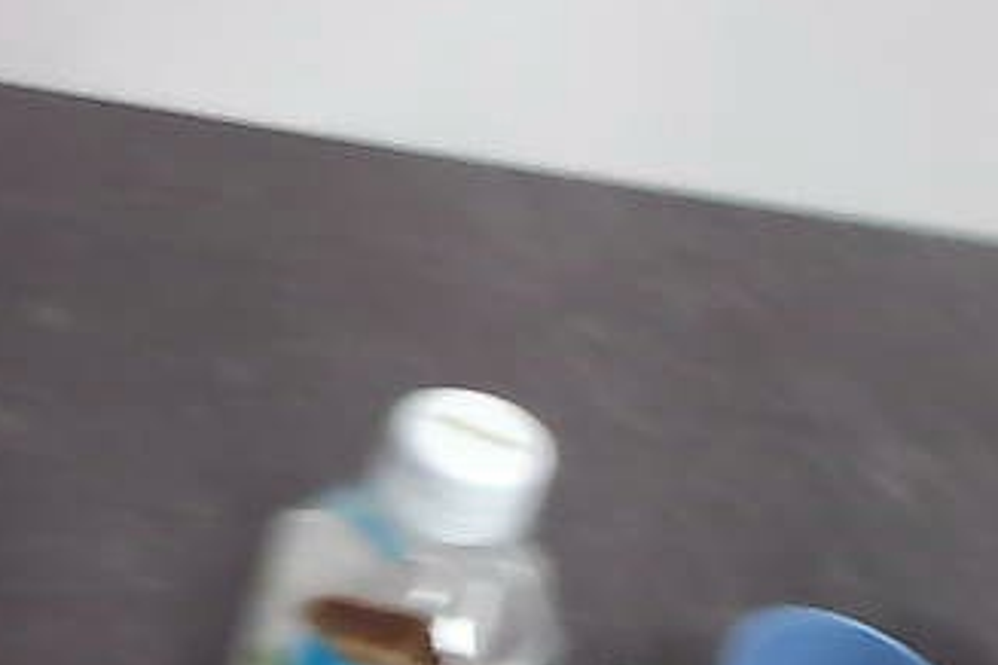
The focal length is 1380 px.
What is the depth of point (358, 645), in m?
0.280
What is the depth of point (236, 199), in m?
0.710
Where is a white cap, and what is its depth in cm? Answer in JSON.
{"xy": [465, 459], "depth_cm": 27.2}
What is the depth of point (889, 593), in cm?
64.2
